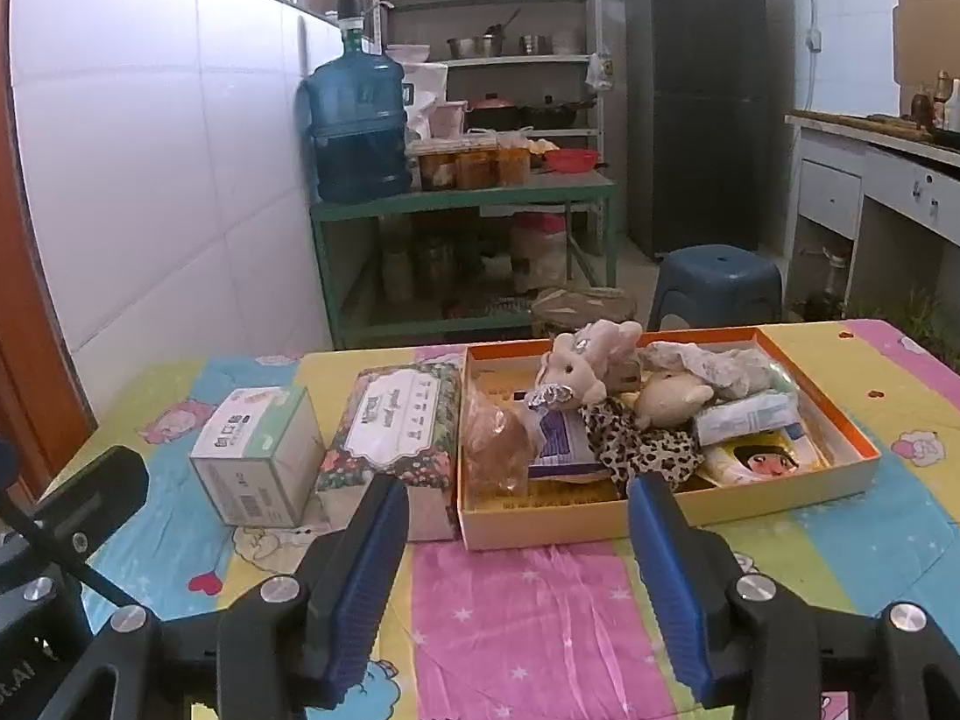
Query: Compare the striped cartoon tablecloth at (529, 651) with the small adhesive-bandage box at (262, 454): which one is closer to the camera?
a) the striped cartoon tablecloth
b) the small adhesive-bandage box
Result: a
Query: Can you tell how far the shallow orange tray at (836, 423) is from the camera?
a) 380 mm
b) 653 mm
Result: a
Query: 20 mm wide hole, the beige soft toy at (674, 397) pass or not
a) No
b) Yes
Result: a
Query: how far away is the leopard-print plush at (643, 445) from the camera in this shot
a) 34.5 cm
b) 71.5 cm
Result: a
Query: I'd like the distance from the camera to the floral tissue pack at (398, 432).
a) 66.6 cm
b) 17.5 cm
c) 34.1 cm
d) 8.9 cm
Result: c
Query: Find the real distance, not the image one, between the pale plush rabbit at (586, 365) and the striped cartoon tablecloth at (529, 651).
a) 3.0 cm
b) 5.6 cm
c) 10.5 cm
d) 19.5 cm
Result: d
